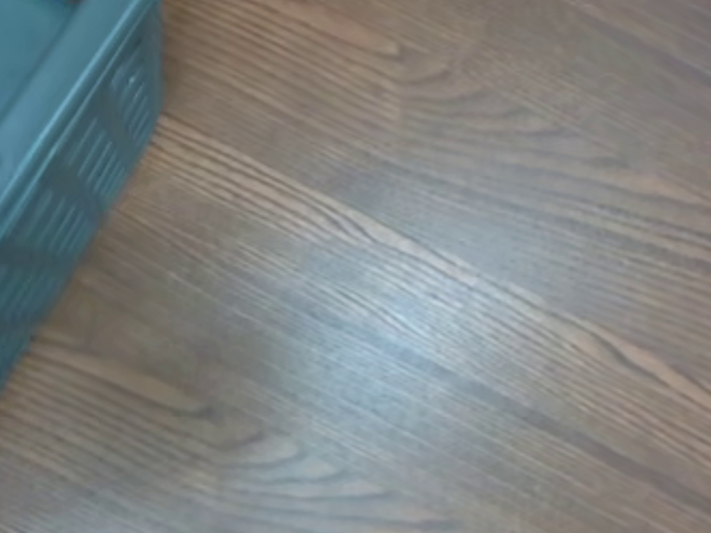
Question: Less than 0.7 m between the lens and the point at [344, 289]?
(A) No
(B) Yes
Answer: (B)

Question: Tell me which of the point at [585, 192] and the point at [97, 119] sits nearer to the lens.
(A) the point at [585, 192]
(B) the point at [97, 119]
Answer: (B)

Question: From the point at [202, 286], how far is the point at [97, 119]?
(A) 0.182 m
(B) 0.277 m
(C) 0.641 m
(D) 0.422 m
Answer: (A)

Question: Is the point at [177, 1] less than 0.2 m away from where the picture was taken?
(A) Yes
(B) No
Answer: (B)

